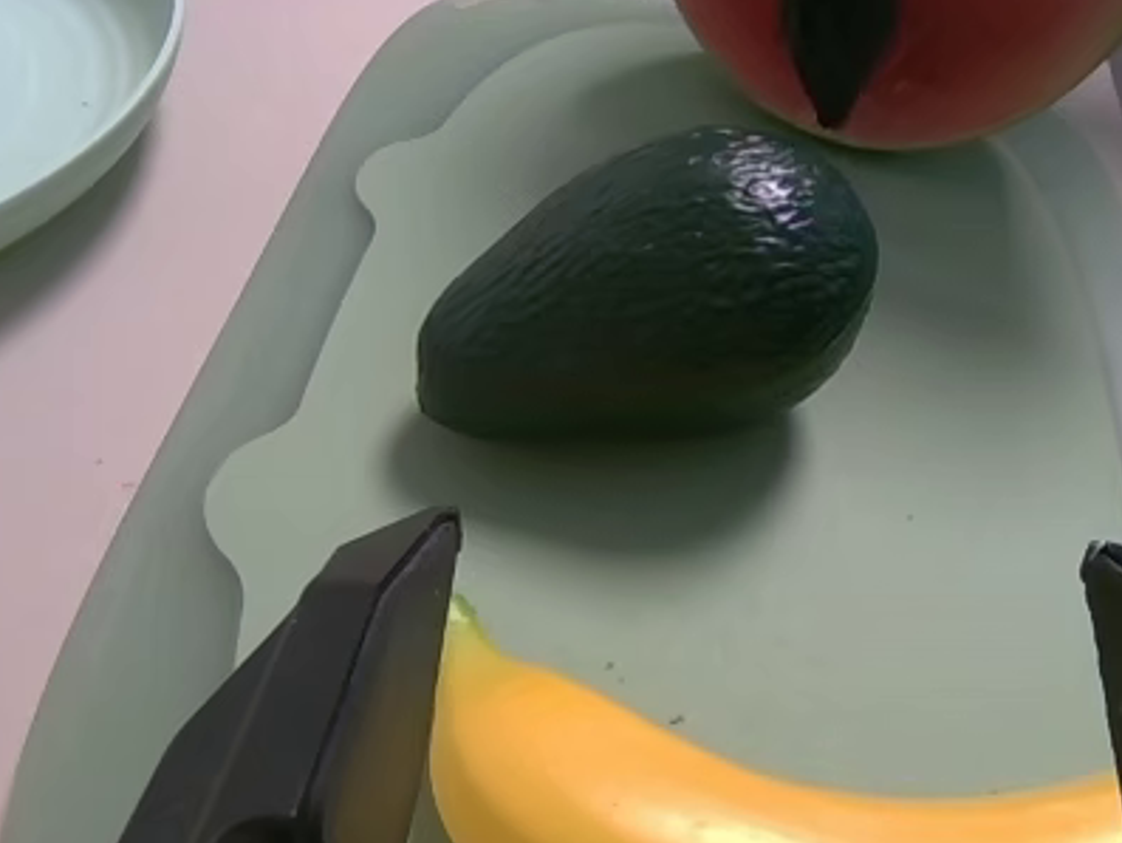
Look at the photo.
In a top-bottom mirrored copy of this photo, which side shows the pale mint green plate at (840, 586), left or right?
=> Right
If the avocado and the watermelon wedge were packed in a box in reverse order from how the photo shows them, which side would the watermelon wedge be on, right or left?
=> Left
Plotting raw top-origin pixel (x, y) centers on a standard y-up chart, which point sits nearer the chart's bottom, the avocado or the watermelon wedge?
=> The watermelon wedge
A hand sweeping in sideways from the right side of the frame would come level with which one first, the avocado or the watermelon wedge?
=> The watermelon wedge
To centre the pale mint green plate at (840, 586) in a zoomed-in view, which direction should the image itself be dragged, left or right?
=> Left
